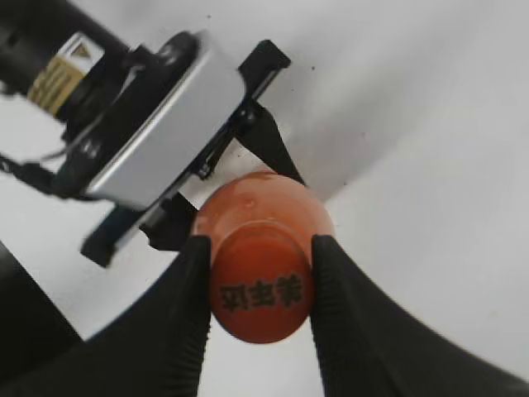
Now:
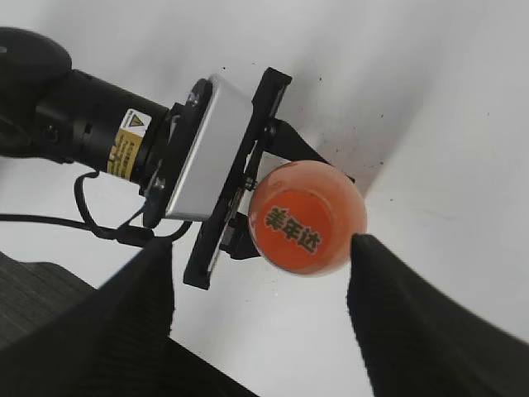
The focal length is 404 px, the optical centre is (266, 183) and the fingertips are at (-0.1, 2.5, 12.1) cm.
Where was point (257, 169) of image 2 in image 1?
[219, 157]
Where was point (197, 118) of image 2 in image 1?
[166, 82]
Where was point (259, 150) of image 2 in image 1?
[229, 135]
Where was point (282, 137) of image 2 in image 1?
[259, 129]
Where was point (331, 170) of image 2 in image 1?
[311, 201]
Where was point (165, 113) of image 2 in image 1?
[124, 53]
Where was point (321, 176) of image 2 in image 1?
[300, 207]
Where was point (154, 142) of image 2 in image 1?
[100, 84]
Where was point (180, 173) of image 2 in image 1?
[122, 147]
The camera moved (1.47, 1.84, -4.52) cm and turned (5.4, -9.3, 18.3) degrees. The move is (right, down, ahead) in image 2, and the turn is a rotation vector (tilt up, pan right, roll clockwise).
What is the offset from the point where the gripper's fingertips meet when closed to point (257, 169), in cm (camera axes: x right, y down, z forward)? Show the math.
Same point in image 1: (219, 157)
Lens distortion: small
Corrected for the turn = (219, 157) rotated by (-5.4, 9.3, -18.3) degrees = (284, 200)
Parallax in y = 200 - 169 = 31 px
Pixels from centre = 200 - 183 = 17 px
Depth = (focal length * move down - pixels from centre * move ahead) / parallax = (404 * 1.84 - 17 * (-4.52)) / 31 = (743.36 - (-76.84)) / 31 = 820.2 / 31 = 26.5 cm
Right of the camera = (x - centre x) * depth / focal length = (257 - 266) * 26.5 / 404 = -0.6 cm
Down from the camera = (y - centre y) * depth / focal length = (169 - 183) * 26.5 / 404 = -0.9 cm
From the fingertips = (right, down, depth) - fingertips = (-0.6, -0.9, 26.5) - (-0.1, 2.5, 12.1) = (-0.5, -3.4, 14.4) cm
Between the fingers? no
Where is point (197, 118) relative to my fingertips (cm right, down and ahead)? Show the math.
Same point in image 1: (166, 82)
Lens distortion: small
Corrected for the turn = (166, 82) rotated by (-5.4, 9.3, -18.3) degrees = (214, 148)
Parallax in y = 148 - 118 = 30 px
Pixels from centre = 148 - 183 = -35 px
Depth = (focal length * move down - pixels from centre * move ahead) / parallax = (404 * 1.84 - (-35) * (-4.52)) / 30 = (743.36 - 158.2) / 30 = 585.16 / 30 = 19.5 cm
Right of the camera = (x - centre x) * depth / focal length = (197 - 266) * 19.5 / 404 = -3.3 cm
Down from the camera = (y - centre y) * depth / focal length = (118 - 183) * 19.5 / 404 = -3.1 cm
From the fingertips = (right, down, depth) - fingertips = (-3.3, -3.1, 19.5) - (-0.1, 2.5, 12.1) = (-3.2, -5.6, 7.4) cm
Between the fingers? no
